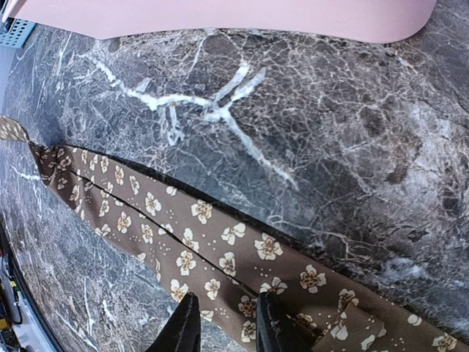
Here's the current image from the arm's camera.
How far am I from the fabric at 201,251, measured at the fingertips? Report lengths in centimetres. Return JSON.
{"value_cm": 2.8}

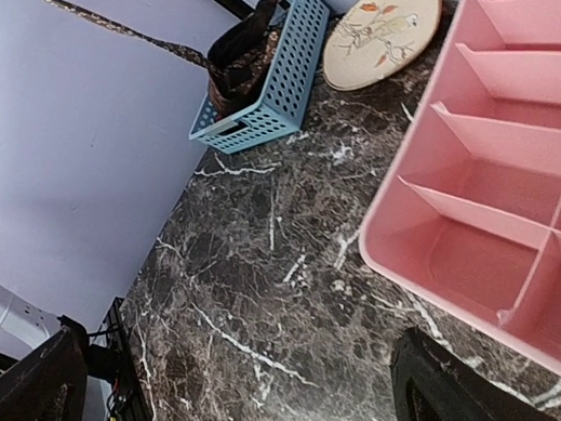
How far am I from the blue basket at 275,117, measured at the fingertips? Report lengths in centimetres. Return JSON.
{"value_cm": 43.2}

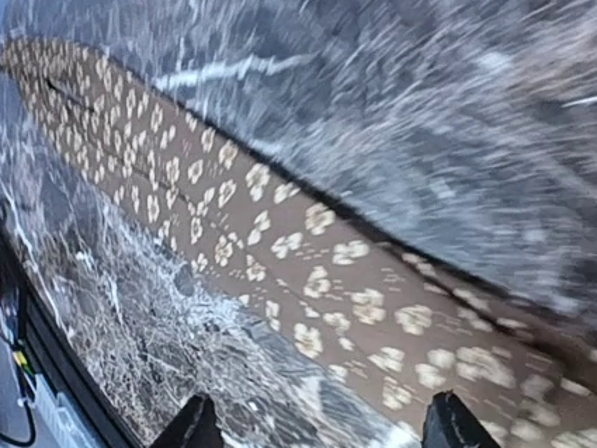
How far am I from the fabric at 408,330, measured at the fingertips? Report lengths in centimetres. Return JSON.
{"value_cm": 5.7}

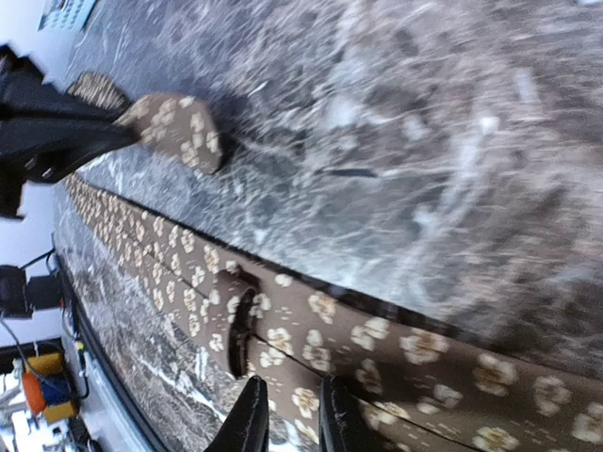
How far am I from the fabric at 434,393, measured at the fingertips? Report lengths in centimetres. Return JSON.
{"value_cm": 4.4}

